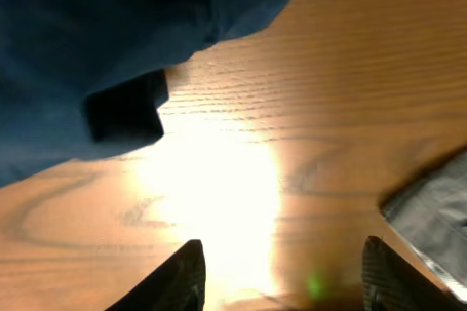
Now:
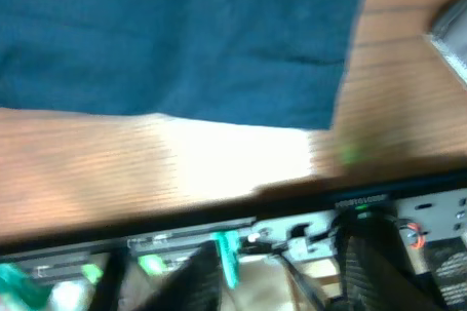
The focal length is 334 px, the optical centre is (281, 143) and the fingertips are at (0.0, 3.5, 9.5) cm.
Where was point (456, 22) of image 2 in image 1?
[397, 211]
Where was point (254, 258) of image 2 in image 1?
out of view
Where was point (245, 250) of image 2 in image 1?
out of view
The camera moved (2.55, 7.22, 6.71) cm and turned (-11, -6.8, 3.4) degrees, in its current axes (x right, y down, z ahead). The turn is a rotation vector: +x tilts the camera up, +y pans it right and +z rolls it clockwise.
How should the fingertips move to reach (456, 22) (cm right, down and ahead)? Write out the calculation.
Match in image 1: (397, 211)
Lens distortion: small
Corrected for the turn = (397, 211) rotated by (11, 6.8, -3.4) degrees = (443, 139)
Shift in y = 139 - 22 = 117 px
Pixels from centre = 139 - 143 = -4 px
Depth = (focal length * move down - pixels from centre * move ahead) / shift = (334 * 7.22 - (-4) * 6.71) / 117 = (2411.48 - (-26.84)) / 117 = 2438.32 / 117 = 20.8 cm
Right of the camera: about 11.0 cm
Down from the camera: about -7.7 cm
From the fingertips = (right, down, depth) - fingertips = (11.0, -7.7, 20.8) - (0.0, 3.5, 9.5) = (11.0, -11.2, 11.3) cm
Between the fingers? no
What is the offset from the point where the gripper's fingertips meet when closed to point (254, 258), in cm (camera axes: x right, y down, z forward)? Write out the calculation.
Match in image 1: out of view, so can't triangulate
Estimated depth: about 33.5 cm
Right of the camera = (x - centre x) * depth / focal length = (254 - 281) * 33.5 / 334 = -2.7 cm
Down from the camera = (y - centre y) * depth / focal length = (258 - 143) * 33.5 / 334 = 11.5 cm
From the fingertips = (right, down, depth) - fingertips = (-2.7, 11.5, 33.5) - (0.0, 3.5, 9.5) = (-2.7, 8.0, 24.0) cm
Between the fingers? no
